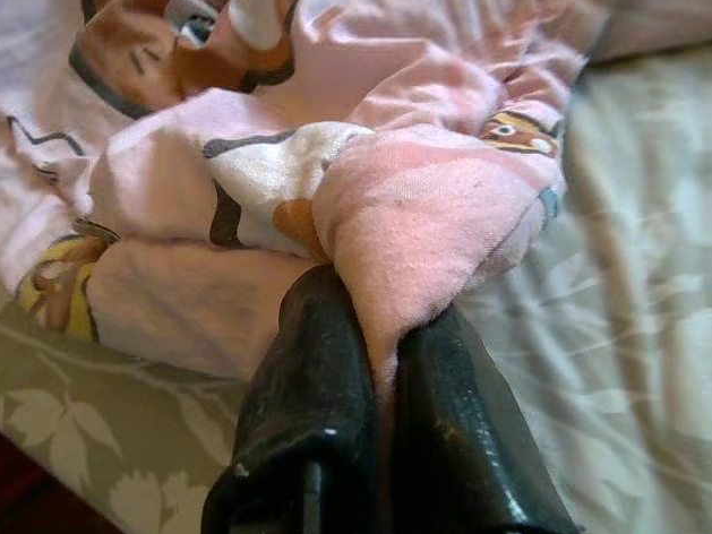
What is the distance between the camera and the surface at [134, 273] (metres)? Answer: 0.150 metres.
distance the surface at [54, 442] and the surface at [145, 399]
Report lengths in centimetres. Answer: 7.1 centimetres.
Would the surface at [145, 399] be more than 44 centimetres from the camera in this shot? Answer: No.
